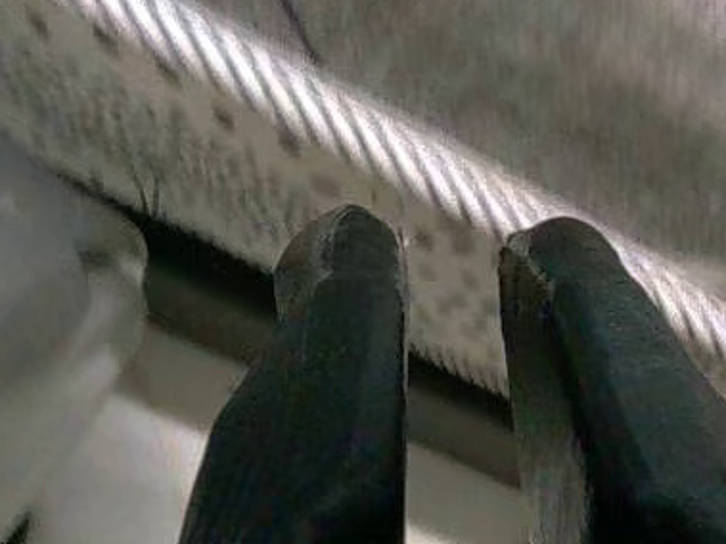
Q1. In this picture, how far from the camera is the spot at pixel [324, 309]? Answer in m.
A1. 0.073 m

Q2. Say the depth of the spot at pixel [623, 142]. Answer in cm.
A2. 14.1 cm

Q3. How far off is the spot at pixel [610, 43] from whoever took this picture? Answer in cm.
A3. 12.7 cm

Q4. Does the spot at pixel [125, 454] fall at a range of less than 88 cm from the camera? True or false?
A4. true

